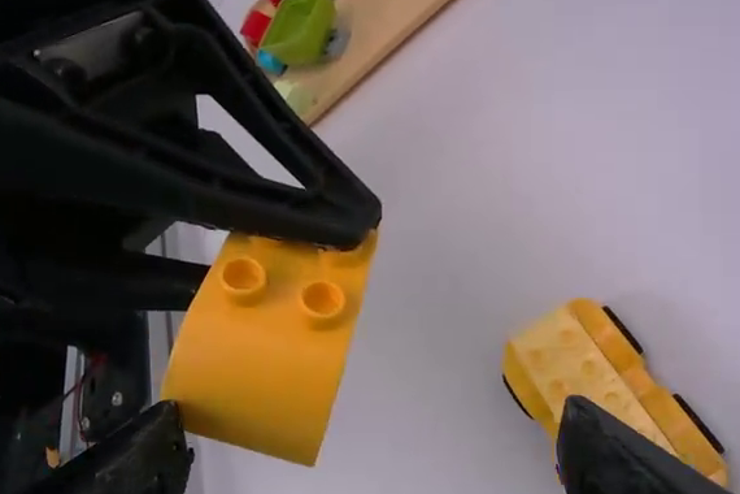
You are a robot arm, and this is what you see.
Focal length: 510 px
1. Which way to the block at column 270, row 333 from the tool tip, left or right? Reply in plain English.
To bring the tool in line with the block at column 270, row 333, nudge it left.
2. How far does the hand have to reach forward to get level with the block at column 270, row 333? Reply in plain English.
The along-axis distance from the fingertips to the block at column 270, row 333 works out to 0.7 cm.
